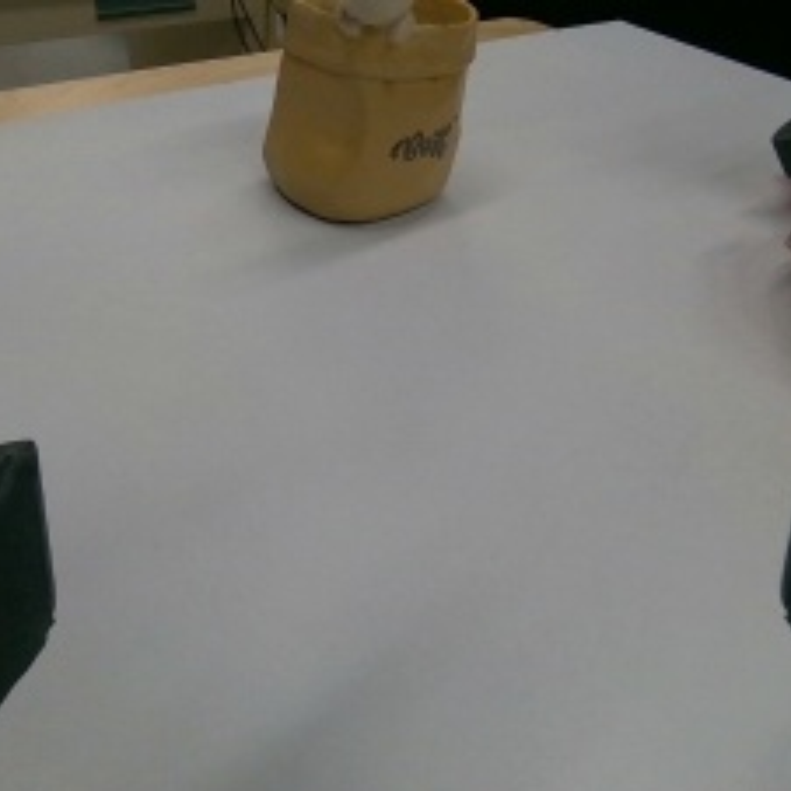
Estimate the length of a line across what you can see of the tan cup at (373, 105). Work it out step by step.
True size ≈ 7.4 cm
Edge pixels: (278, 88), (457, 121)
Size in pixels = sqrt((457 - 278)^2 + (121 - 88)^2) = 182 px
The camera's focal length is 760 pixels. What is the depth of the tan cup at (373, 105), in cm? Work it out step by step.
Depth = focal length * true size / size in pixels = 760 * 7.4 / 182 = 30.9 cm
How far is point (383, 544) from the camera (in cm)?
19.4
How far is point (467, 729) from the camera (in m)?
0.159
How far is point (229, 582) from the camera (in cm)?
18.1
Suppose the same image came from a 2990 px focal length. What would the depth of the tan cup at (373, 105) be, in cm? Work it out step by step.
Depth = focal length * true size / size in pixels = 2990 * 7.4 / 182 = 121.6 cm
